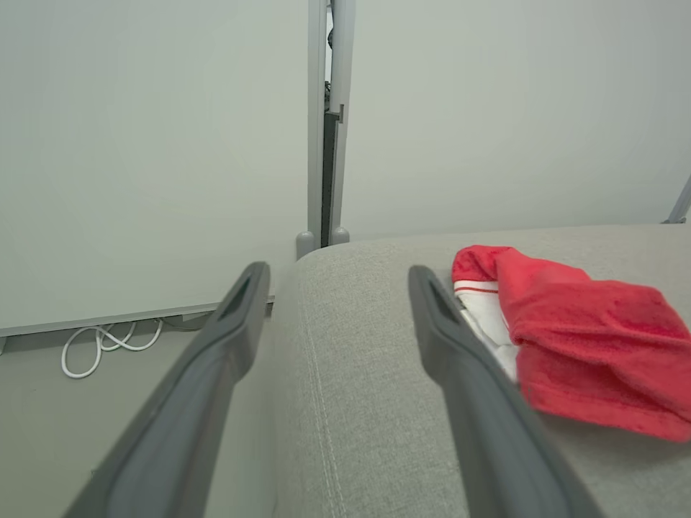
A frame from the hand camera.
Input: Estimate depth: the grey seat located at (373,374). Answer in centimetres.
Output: Depth: 28.4 cm.
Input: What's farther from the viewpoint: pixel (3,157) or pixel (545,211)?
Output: The more distant is pixel (545,211).
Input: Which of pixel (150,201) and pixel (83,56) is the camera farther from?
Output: It's pixel (150,201).
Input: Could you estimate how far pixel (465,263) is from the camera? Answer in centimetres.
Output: Close to 36.6 cm.
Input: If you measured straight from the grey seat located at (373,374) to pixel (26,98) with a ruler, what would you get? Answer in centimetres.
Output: Around 63.9 cm, point to point.
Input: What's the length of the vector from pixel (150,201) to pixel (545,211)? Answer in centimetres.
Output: 90.0 cm or so.
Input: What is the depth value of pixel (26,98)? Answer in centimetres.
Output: It's roughly 49.8 cm from the lens.
